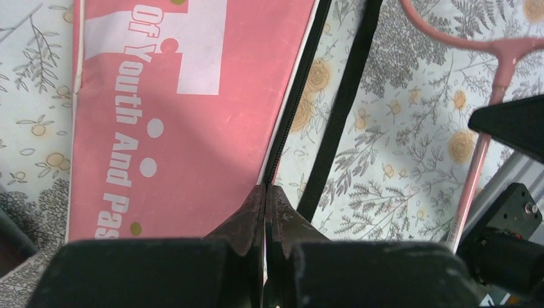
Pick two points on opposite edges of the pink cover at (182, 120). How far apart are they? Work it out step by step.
Real span ≈ 13.4 cm
Opposite edges: (75, 120), (275, 120)
Span in the image = 275 - 75 = 200 px
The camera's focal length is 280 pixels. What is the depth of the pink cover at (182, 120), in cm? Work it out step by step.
Distance from the camera = focal length × real span / span in the image = 280 × 13.4 / 200 = 18.8 cm
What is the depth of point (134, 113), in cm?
18.0
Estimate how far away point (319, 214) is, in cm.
27.4
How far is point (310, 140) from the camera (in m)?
0.268
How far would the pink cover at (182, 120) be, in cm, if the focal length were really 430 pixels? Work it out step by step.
Distance from the camera = focal length × real span / span in the image = 430 × 13.4 / 200 = 28.8 cm
